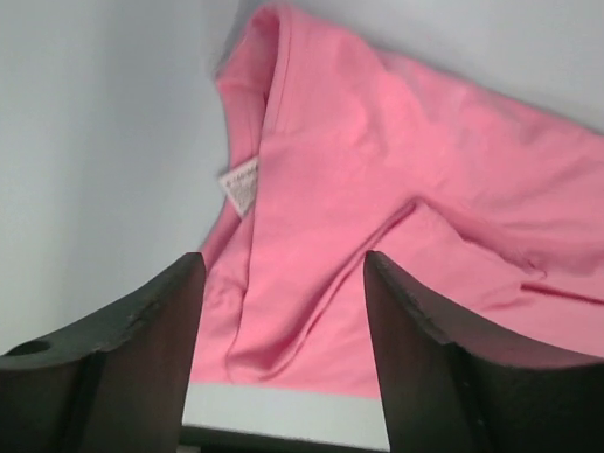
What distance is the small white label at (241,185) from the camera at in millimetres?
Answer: around 274 mm
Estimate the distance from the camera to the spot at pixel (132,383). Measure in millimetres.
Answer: around 83 mm
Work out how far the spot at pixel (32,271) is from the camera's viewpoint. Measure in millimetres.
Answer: around 277 mm
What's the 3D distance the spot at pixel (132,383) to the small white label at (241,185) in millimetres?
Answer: around 198 mm
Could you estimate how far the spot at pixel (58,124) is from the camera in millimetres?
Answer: around 253 mm
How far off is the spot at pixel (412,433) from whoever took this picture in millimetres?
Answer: around 98 mm
